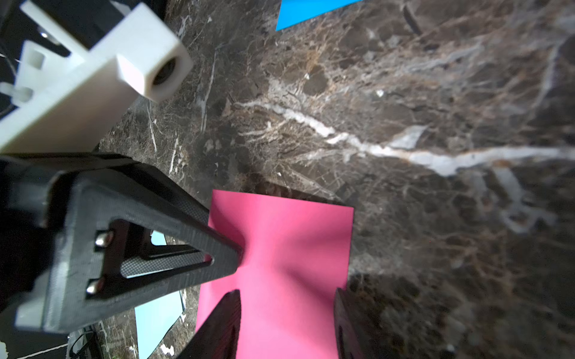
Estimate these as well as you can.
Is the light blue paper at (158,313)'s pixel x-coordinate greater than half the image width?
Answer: No
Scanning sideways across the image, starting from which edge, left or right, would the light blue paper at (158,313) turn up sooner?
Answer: Left
